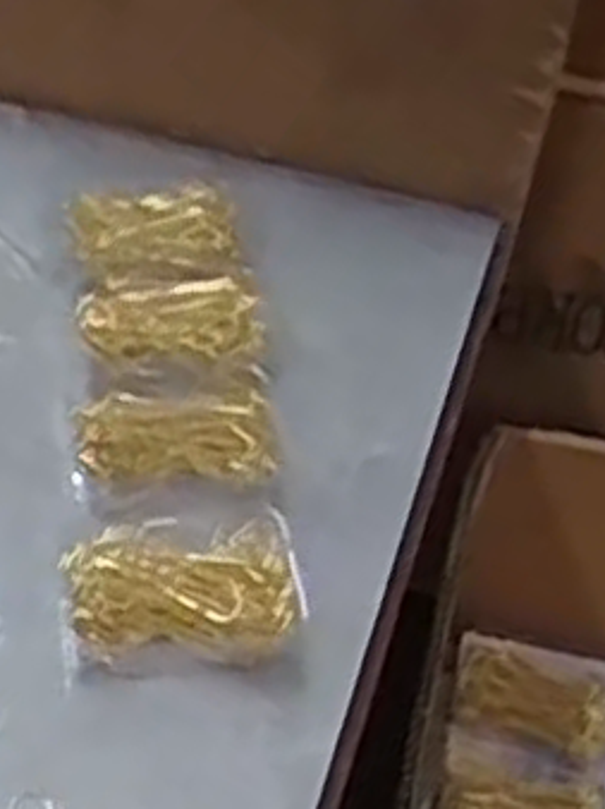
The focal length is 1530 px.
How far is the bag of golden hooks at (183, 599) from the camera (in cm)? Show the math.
Endpoints: (64, 608), (302, 584)
True size ≈ 8.0 cm
Apparent size = √((302 − 64)² + (608 − 584)²) = 239 px
Depth = focal length × true size ÷ apparent size = 1530 × 8.0 ÷ 239 = 51.2 cm
